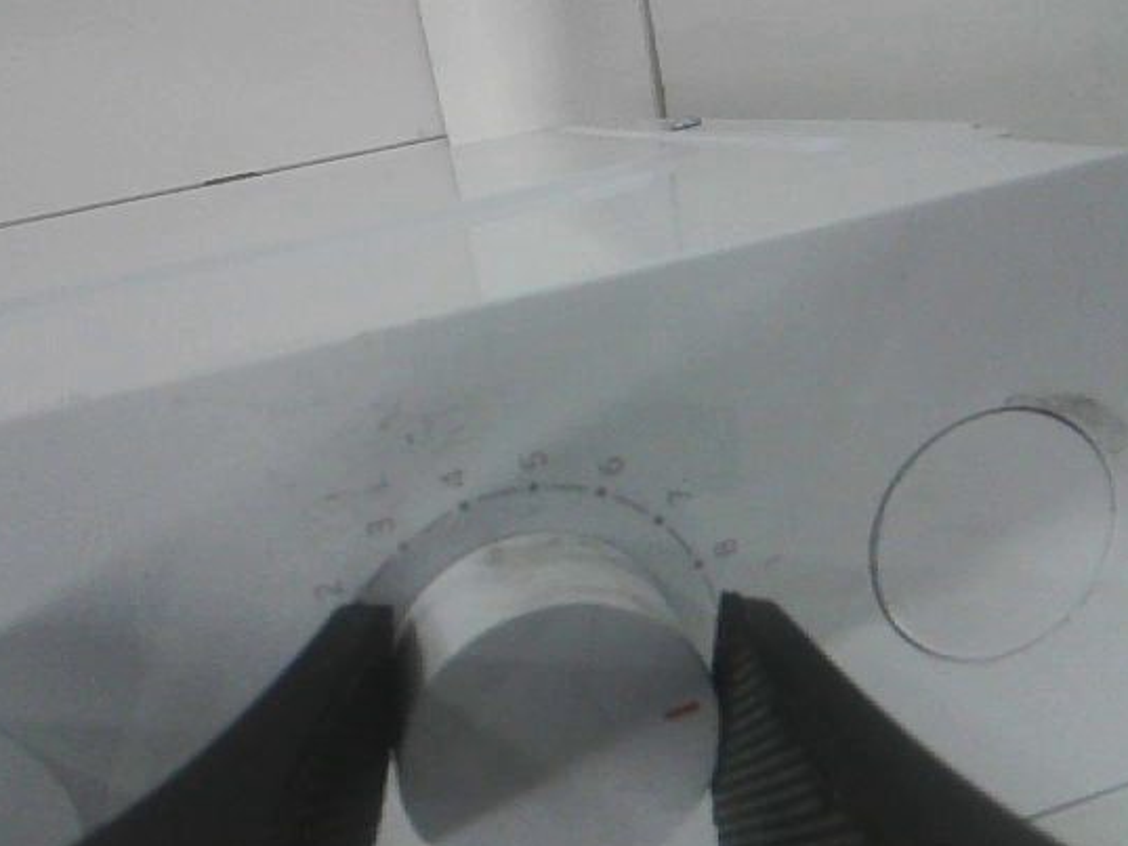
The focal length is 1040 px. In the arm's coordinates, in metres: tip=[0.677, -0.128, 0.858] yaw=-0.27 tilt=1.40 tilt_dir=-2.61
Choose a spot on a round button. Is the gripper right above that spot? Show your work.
Round button: at (994, 525)
Going straight down, the gripper lands at: (550, 683)
Error right in the image ≈ -0.008 m (measured in the arm's xy plane; from this camera angle, the point appears right of the landing spot)
Error up in the image ≈ -0.015 m (measured in the arm's xy plane; from this camera angle, the point appears above the landing spot)
Image right, in the arm's axes = (cos(yaw), sin(yaw)) = (cos(-0.27), sin(-0.27)) = (0.964, -0.267)
Image up, in the arm's axes = (-sin(yaw), cos(yaw)) = (0.267, 0.964)
Move = error right × image right + error up × image up = -0.008 × (0.964, -0.267) + (-0.015) × (0.267, 0.964) = (-0.012, -0.012) m
New position = tip + move = (0.677, -0.128) + (-0.012, -0.012) = (0.665, -0.140) m
Length of the move = √((-0.012)² + (-0.012)²) = 0.017 m
Lined up (within 0.02 m)? 0.017 < 0.02, so yes
